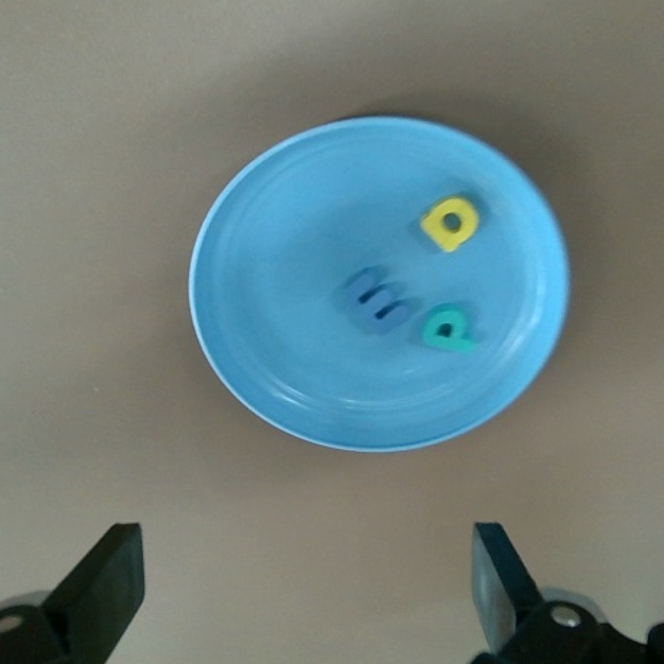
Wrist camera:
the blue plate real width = 19 cm.
